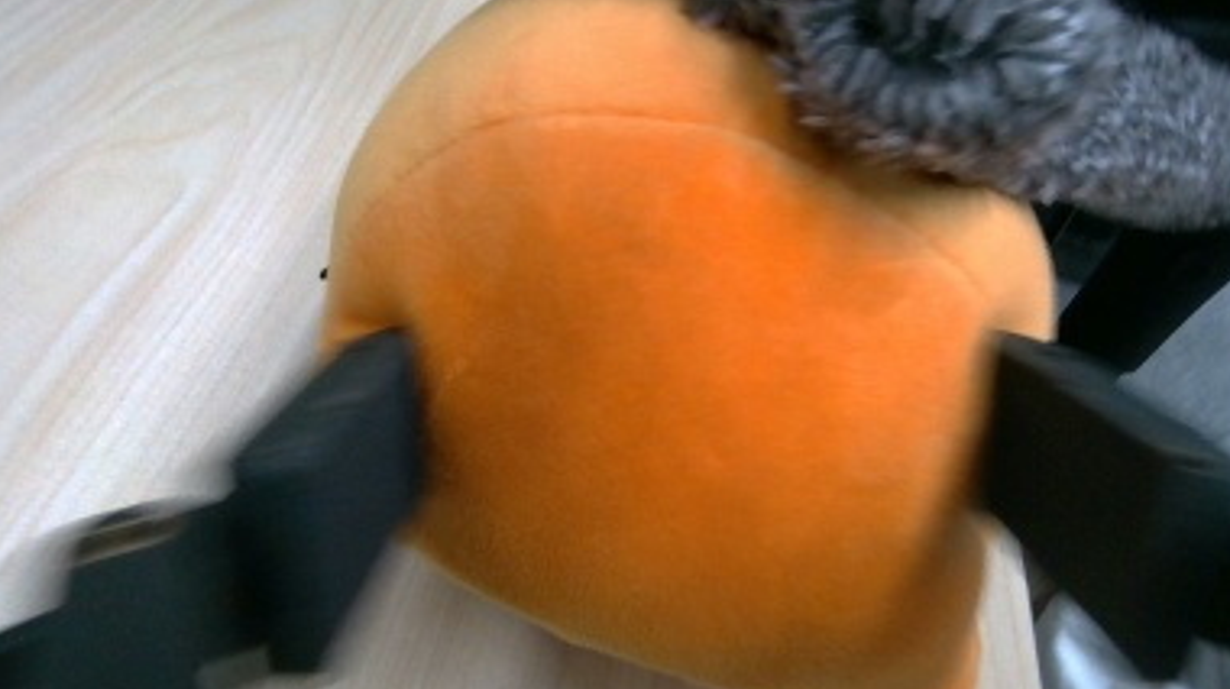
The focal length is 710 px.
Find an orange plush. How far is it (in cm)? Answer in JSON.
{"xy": [700, 302], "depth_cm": 7.6}
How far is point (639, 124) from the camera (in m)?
0.07
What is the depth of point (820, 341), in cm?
7.7
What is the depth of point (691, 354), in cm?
7.7
